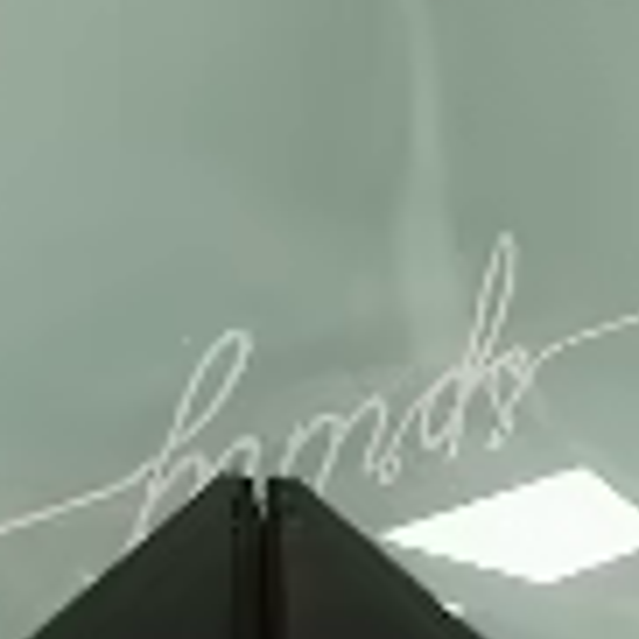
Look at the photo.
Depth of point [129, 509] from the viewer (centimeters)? 29.2 cm.
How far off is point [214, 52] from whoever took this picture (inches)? Estimated at 11.1 in.
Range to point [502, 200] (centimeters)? 32.7 cm, roughly.
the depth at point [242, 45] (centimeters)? That's 28.6 cm.
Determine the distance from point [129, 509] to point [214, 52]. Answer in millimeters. Roughly 80 mm.
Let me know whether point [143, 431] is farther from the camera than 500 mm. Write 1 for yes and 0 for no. 0
